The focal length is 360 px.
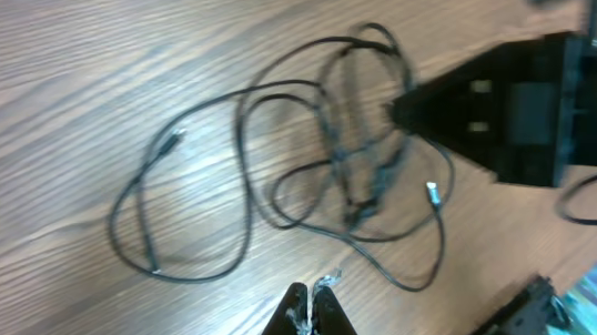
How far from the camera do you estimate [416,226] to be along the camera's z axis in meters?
0.461

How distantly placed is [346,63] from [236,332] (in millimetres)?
328

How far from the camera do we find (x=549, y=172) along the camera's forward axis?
0.156 m

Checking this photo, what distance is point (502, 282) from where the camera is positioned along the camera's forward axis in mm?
510

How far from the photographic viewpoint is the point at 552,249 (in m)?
0.549

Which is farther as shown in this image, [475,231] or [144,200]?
[475,231]

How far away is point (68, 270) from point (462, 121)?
1.140ft

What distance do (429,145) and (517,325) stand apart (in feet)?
0.932

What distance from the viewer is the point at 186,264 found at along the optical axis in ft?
1.193

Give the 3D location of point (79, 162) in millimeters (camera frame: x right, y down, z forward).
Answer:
(-200, -4, 337)

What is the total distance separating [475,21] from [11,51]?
1.807 feet

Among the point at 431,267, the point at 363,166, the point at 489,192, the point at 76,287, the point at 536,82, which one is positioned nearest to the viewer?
the point at 536,82

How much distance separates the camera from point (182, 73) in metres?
0.372

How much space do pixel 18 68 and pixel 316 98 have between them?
28.3 cm

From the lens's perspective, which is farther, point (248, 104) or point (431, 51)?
point (431, 51)

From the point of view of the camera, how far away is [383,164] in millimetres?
448

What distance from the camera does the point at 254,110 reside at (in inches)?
15.55

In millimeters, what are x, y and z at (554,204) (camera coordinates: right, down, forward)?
(411, 60, 555)

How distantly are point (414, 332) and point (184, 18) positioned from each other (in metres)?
0.459

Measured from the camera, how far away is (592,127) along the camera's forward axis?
6.13 inches

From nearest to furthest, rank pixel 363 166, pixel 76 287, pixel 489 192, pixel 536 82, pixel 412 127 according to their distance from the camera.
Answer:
pixel 536 82, pixel 412 127, pixel 76 287, pixel 363 166, pixel 489 192

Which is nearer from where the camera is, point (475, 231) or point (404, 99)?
point (404, 99)

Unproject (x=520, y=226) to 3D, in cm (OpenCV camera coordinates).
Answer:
(33.7, 9.0, 52.6)
